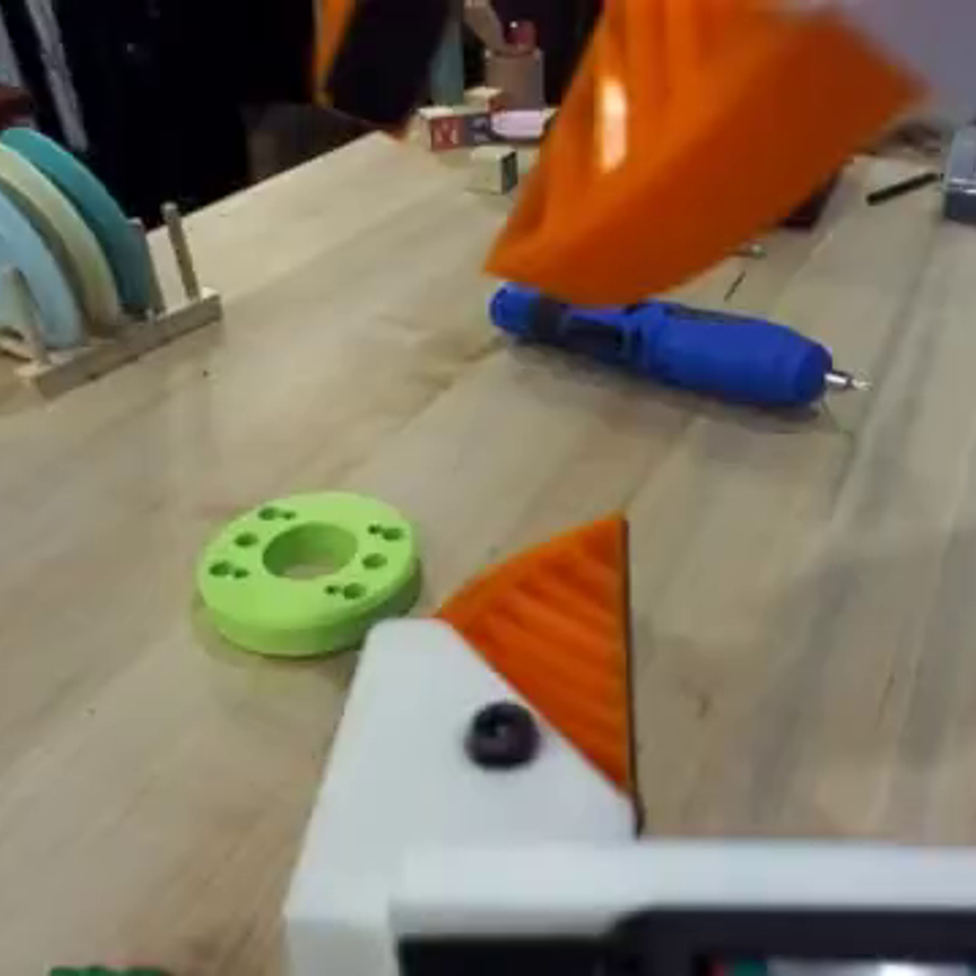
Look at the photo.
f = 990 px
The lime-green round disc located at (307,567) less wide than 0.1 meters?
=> yes
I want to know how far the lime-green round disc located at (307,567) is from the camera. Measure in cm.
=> Around 43.0 centimeters.
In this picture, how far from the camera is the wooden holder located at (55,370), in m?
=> 0.541 meters from the camera.
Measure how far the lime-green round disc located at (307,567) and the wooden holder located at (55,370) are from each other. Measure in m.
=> About 0.230 meters apart.
